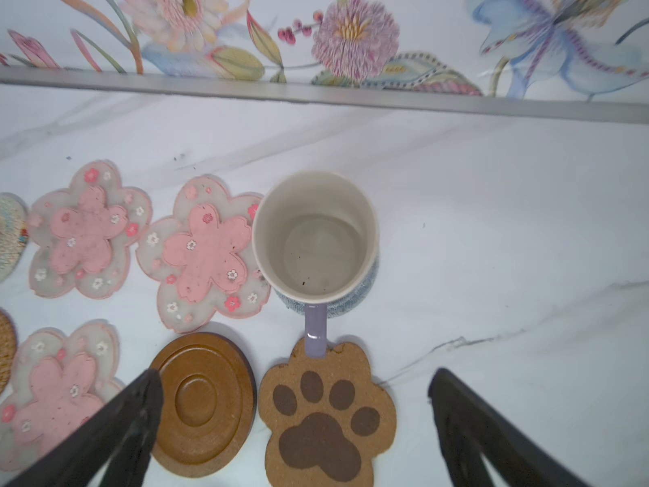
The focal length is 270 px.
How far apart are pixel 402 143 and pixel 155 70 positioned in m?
0.342

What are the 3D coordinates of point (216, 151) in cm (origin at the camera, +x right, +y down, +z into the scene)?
(-12.7, -10.1, 30.1)

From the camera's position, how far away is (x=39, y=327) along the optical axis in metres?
0.265

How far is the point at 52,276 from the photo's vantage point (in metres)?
0.273

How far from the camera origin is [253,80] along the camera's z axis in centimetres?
34.0

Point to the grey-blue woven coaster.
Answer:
[338,307]

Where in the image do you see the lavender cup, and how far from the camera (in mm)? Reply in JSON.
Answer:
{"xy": [314, 236], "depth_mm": 272}

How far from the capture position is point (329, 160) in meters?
0.295

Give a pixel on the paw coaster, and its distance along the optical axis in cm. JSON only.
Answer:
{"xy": [326, 416], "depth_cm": 24.1}

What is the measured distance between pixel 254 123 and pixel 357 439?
12.21 inches

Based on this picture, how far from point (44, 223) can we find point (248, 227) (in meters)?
0.251

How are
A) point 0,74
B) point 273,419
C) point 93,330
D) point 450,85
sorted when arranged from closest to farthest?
point 273,419 < point 93,330 < point 450,85 < point 0,74

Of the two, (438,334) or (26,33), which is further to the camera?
(26,33)

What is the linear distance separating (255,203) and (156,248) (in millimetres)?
117

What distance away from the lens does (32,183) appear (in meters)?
0.299

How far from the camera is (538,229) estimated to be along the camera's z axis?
0.276m

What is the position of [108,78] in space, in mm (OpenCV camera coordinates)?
(-308, -219, 343)

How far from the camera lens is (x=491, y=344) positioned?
0.844ft

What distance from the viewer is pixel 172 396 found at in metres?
0.243

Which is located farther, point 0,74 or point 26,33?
point 0,74
